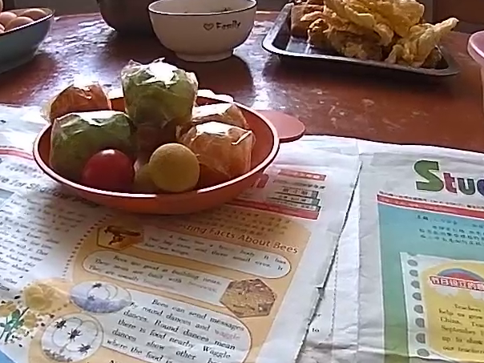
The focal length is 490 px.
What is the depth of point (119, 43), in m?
0.567
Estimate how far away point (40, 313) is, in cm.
21.8
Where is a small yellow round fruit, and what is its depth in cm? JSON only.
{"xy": [171, 168], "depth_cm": 24.1}
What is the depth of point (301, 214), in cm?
27.2
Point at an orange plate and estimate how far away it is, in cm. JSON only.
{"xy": [220, 194], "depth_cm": 25.0}
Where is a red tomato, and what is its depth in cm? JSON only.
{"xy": [109, 168], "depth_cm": 26.1}
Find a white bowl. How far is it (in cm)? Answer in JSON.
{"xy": [203, 27], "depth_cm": 44.4}
